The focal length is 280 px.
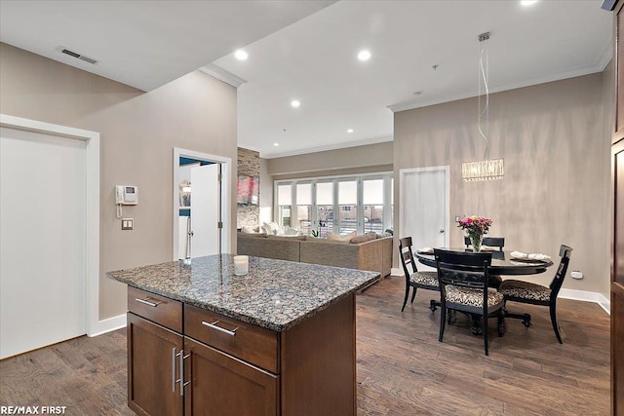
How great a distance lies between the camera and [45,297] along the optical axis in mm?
2656

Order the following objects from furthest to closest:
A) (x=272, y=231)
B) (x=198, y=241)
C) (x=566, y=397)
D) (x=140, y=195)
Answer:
1. (x=272, y=231)
2. (x=198, y=241)
3. (x=140, y=195)
4. (x=566, y=397)

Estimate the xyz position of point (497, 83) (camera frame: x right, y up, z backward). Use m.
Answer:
(2.81, 1.89, -4.30)

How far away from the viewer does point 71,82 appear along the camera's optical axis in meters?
2.70

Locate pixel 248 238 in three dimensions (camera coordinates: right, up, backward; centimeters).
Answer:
(-125, -59, -557)

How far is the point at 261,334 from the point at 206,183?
11.7 ft

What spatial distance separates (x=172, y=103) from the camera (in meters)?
3.47

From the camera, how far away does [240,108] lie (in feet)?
17.6

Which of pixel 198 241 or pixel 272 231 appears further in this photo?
pixel 272 231

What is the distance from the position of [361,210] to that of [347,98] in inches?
161

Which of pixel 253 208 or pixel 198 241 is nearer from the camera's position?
pixel 198 241

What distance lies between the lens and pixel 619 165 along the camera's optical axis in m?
1.20

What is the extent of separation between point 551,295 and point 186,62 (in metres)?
4.04

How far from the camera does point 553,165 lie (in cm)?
409

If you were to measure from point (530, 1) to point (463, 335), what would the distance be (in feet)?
10.5

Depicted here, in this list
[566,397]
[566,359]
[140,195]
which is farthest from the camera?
[140,195]

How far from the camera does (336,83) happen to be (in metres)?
4.29

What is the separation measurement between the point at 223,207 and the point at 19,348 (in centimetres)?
239

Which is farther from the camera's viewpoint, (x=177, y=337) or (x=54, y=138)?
(x=54, y=138)

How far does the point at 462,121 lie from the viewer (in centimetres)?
473

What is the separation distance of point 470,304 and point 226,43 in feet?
10.1

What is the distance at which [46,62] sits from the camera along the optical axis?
2.55m

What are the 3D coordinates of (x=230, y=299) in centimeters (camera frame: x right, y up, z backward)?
(-36, -40, -124)
